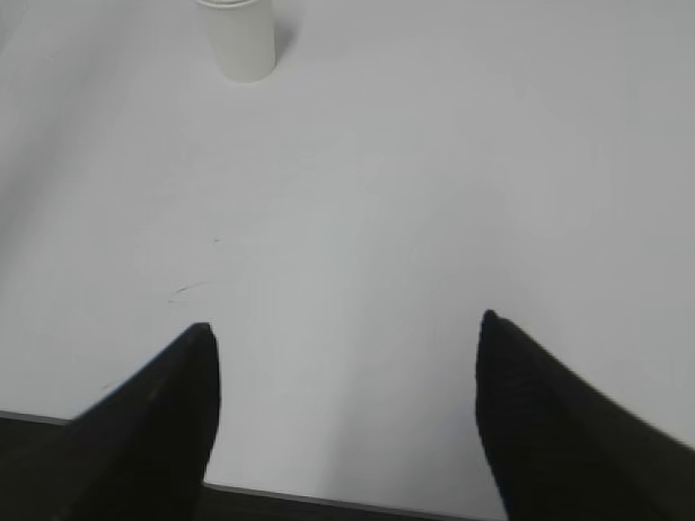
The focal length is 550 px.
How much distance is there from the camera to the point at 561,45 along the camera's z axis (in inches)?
20.97

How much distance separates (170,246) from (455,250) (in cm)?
21.6

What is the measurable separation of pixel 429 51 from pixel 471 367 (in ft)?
1.057

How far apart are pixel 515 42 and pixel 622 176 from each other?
183mm

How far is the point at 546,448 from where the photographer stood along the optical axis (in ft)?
0.285

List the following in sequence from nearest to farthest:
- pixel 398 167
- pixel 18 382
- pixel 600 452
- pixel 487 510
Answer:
pixel 600 452 → pixel 487 510 → pixel 18 382 → pixel 398 167

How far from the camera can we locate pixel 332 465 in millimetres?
337

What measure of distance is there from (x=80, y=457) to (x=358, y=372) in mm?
301

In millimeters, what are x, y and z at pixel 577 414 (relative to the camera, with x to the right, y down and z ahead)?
(34, 23, 82)

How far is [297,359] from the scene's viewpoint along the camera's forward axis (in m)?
0.373

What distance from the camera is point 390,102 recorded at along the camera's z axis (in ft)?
1.638

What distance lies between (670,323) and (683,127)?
194 mm

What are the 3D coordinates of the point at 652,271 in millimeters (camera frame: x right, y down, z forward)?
(219, 8, 398)

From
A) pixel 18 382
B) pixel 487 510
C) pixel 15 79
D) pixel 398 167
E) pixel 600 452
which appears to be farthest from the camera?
pixel 15 79

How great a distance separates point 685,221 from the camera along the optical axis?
419mm

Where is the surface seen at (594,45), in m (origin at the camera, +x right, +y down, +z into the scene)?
(0.239, -0.208, 0.531)

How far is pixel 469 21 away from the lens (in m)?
0.557

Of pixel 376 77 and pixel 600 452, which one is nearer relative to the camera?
pixel 600 452

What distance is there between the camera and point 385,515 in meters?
0.342

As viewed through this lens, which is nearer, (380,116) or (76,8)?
(380,116)

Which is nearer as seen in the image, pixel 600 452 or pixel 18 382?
pixel 600 452

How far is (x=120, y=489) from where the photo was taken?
71 mm

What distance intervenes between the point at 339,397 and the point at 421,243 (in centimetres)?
13.2
